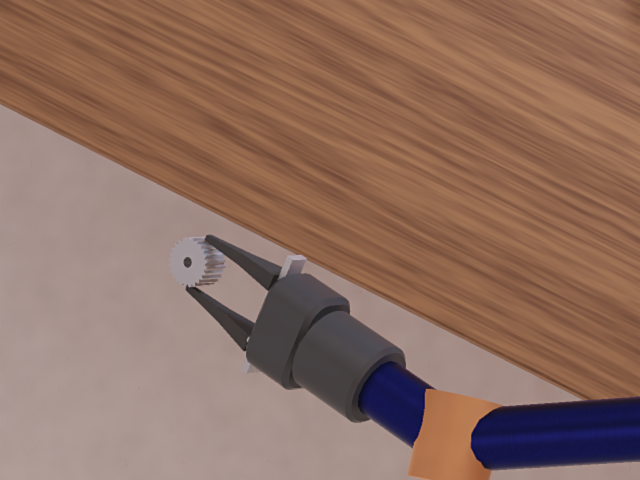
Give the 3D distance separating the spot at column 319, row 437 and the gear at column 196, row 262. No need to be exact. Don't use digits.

ninety centimetres

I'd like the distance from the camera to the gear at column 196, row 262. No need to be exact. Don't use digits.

one hundred seventy-three centimetres

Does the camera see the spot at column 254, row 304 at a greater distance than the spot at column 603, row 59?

yes

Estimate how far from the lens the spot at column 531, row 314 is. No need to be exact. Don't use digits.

one hundred ninety-seven centimetres

